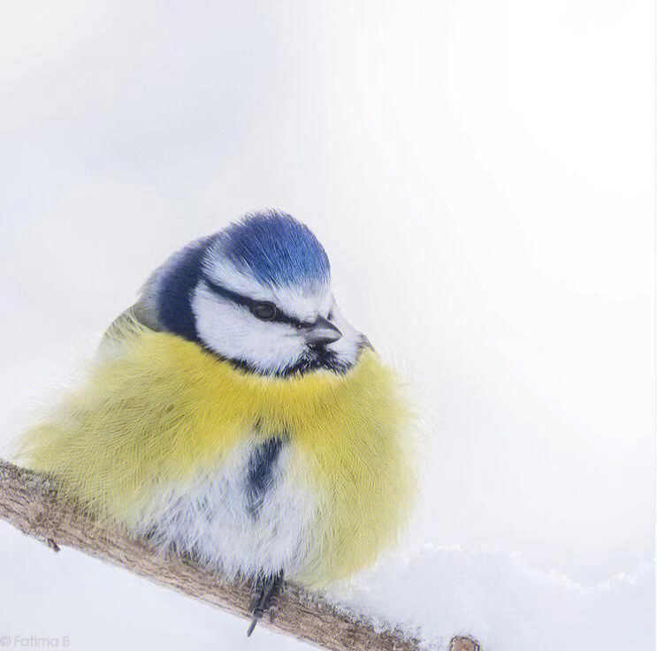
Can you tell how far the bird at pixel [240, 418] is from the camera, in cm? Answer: 23.8
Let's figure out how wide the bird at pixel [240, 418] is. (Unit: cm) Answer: 6.5
